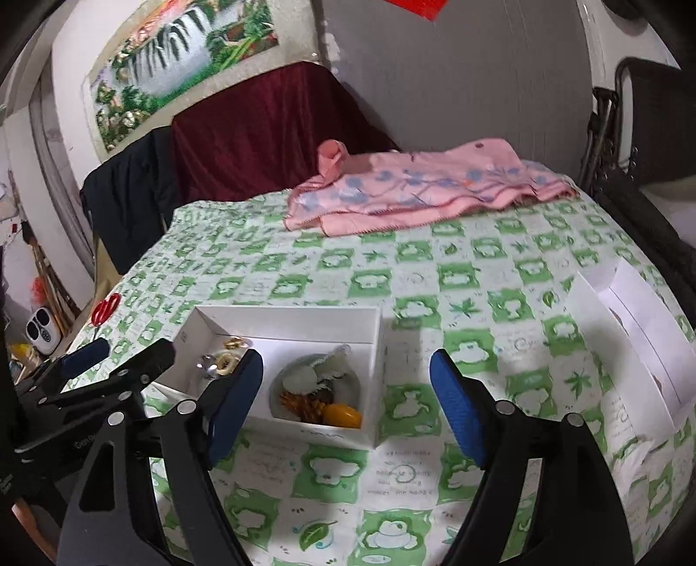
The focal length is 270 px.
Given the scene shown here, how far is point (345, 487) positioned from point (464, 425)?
0.111 metres

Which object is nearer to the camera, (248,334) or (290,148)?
(248,334)

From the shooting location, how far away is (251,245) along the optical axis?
0.399m

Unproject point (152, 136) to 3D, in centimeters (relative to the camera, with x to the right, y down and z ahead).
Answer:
(-65.5, -50.5, 61.8)

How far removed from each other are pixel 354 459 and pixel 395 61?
77.3 centimetres

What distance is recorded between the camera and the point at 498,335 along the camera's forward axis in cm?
19.9

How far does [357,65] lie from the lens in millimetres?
516

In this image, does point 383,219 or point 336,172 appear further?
point 336,172

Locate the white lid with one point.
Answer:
(639, 330)

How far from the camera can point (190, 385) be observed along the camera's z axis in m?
0.214

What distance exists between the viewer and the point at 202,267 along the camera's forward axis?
1.259 feet

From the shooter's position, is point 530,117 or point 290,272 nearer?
point 290,272

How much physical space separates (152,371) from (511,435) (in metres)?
0.169

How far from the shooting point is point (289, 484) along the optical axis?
141mm

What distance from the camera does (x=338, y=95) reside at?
0.524 metres

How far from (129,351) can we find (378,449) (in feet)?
1.085

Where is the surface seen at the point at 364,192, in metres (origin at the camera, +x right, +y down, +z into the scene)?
(0.031, -0.158, 0.430)

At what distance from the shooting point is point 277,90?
424 millimetres
